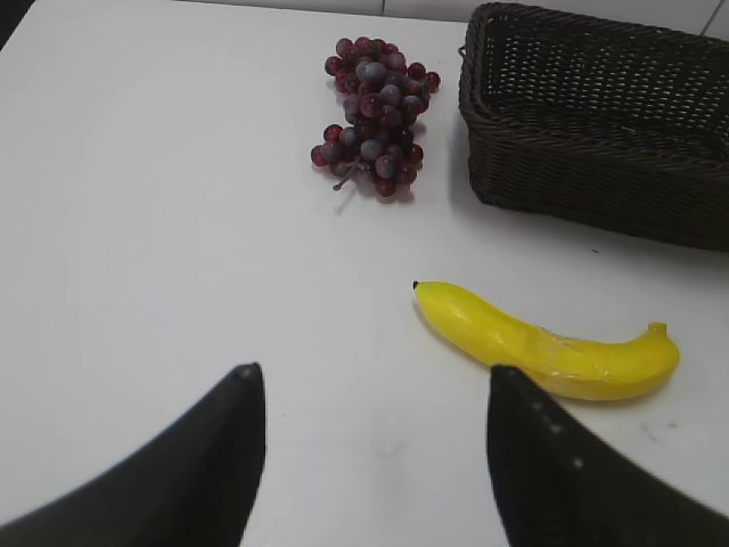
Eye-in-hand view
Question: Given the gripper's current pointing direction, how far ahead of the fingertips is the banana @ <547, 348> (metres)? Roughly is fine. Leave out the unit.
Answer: 0.21

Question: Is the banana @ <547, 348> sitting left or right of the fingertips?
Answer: right

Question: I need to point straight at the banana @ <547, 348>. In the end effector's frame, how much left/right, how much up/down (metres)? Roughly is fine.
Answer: right by 0.11; down by 0.10

